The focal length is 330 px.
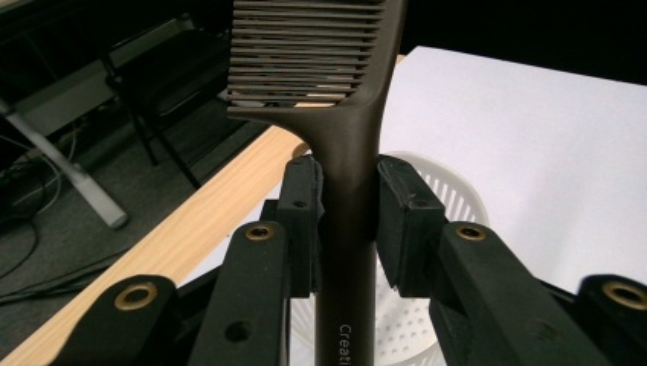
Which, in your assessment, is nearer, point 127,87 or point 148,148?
point 127,87

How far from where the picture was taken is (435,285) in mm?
79

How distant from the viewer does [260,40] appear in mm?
99

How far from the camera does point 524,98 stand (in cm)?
38.6

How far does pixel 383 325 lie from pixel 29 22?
1402 mm

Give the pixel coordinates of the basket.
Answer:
(438, 189)

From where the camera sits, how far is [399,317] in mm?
247

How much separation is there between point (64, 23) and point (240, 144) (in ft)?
2.60

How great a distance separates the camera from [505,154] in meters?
0.34

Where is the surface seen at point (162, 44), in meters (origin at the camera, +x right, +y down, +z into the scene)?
(-0.576, -0.495, 1.176)

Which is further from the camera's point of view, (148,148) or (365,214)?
(148,148)

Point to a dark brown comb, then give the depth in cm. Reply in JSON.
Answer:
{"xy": [347, 98], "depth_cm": 10.0}

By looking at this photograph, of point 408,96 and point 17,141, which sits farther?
point 17,141

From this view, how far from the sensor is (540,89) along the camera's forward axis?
39.2 centimetres

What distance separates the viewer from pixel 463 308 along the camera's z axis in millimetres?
68

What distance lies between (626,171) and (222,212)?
1.318 ft

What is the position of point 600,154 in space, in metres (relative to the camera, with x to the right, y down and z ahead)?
(0.268, -0.028, 0.318)

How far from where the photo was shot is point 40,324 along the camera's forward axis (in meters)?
1.03

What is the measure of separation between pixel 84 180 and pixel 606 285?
5.548 ft
